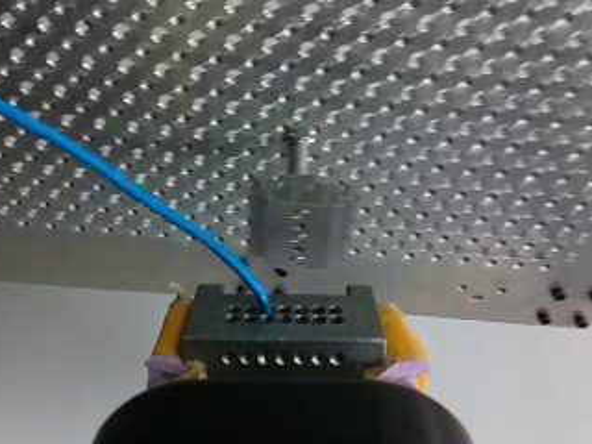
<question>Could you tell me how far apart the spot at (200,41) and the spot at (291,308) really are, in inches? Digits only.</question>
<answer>8.5</answer>
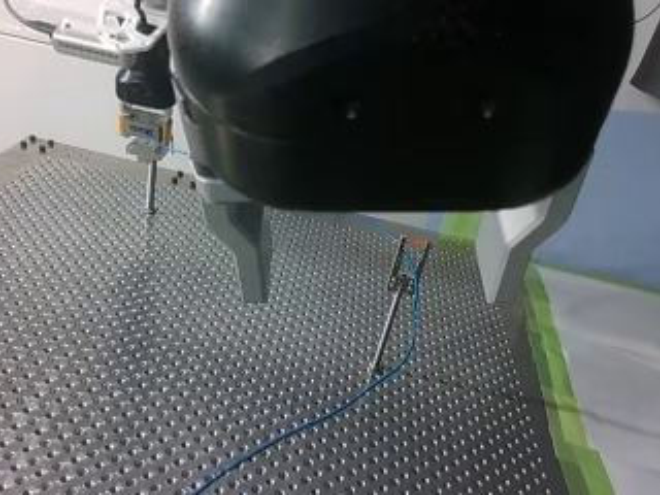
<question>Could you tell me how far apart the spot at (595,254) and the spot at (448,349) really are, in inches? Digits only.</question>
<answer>22.2</answer>
